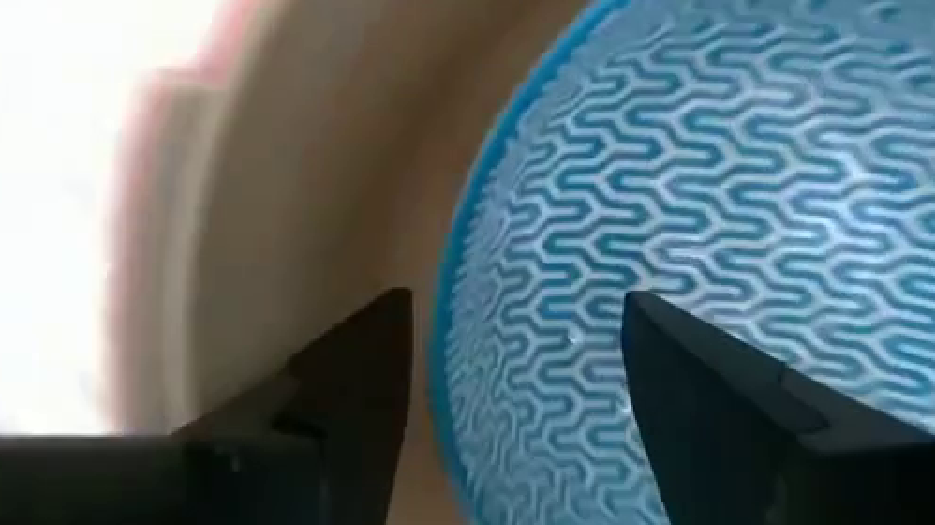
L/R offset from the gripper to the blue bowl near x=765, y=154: Right: 48 mm.
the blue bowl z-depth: 113 mm.
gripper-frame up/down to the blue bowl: Up: 26 mm.
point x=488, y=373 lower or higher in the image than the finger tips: Lower.
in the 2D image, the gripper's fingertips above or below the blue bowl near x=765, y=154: Below.
